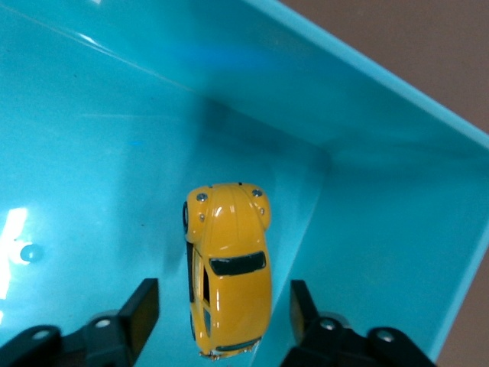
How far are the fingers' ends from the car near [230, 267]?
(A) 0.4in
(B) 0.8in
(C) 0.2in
(B) 0.8in
